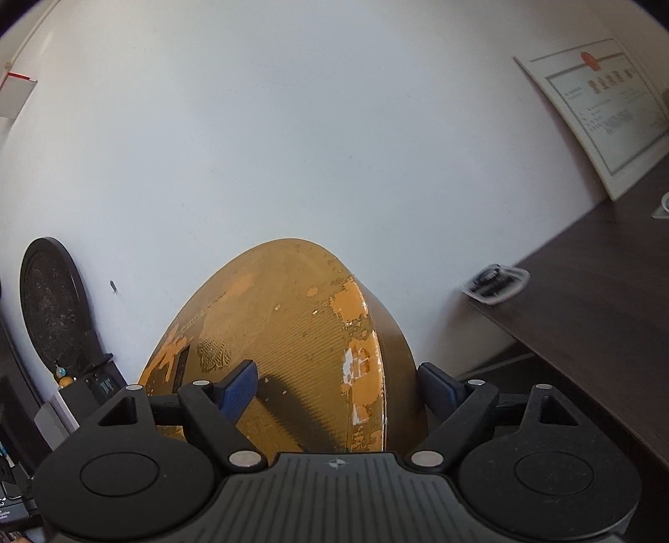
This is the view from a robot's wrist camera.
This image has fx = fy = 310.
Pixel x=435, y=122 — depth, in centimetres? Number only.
43.4
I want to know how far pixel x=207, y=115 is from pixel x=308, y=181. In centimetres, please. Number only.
24.9
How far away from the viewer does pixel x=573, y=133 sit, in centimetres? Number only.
39.8
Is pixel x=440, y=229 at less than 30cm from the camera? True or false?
False.
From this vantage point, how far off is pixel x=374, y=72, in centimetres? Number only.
42.8
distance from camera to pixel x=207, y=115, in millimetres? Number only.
471
